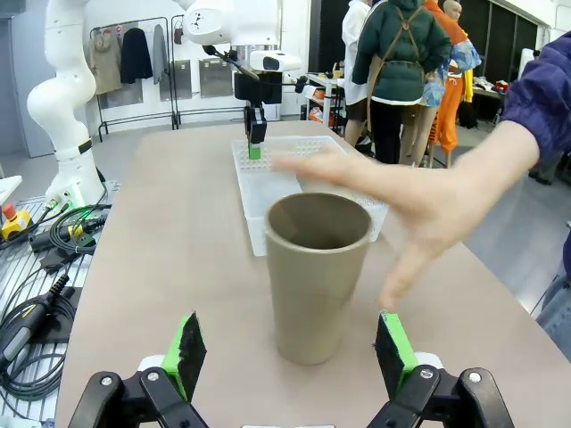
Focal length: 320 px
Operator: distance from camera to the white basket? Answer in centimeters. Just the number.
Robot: 64.4
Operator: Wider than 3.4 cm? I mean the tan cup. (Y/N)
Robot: Y
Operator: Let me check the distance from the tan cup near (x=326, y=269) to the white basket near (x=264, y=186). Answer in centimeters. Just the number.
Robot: 43.4
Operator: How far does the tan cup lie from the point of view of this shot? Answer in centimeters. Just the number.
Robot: 23.0
